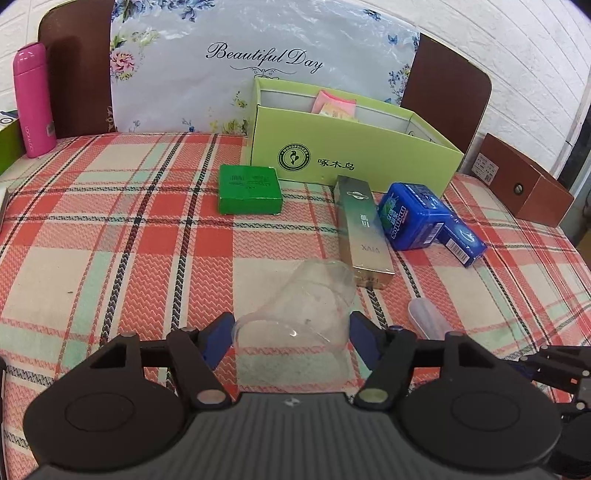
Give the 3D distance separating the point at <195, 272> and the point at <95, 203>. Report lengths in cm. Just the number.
14.5
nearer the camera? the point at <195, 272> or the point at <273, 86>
point at <195, 272>
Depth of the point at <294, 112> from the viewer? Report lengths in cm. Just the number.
25.0
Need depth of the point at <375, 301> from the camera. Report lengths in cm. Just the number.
21.5
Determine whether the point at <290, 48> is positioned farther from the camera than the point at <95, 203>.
yep
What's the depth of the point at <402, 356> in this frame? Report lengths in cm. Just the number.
7.9
